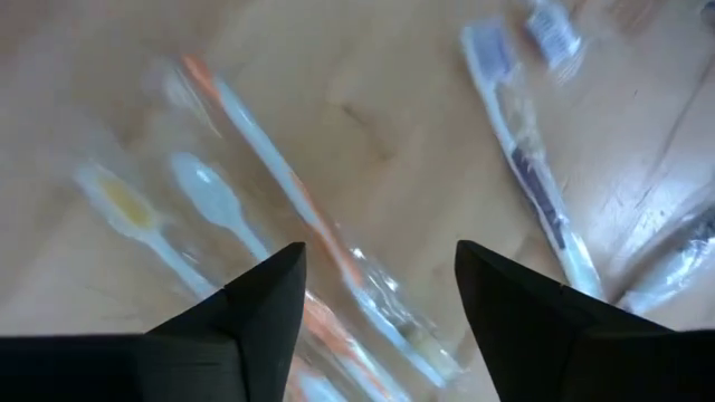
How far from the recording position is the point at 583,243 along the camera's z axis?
8.29 inches

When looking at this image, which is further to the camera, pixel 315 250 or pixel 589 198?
pixel 589 198

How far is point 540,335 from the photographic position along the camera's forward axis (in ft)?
0.223

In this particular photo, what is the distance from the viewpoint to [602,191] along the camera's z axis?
0.697ft

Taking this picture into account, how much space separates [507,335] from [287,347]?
0.163 feet

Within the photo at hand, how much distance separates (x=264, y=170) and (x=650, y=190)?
23.4cm

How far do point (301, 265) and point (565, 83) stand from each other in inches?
7.27

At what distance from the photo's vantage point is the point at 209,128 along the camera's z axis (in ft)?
0.477

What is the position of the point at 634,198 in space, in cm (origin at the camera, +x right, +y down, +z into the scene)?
(17.1, 0.0, 22.1)

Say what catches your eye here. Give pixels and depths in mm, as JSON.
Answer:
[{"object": "orange-handled wrapped brush", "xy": [323, 229], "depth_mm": 162}]

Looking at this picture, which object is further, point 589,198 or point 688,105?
point 688,105

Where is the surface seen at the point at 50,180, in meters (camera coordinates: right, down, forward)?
(-0.110, -0.006, 0.130)

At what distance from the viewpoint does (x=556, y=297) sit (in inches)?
2.76

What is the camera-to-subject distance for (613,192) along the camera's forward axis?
8.48 inches

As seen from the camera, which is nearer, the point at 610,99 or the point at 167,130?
the point at 167,130

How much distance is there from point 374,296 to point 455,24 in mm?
137

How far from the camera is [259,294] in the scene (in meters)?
0.072

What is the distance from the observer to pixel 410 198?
17.5 centimetres
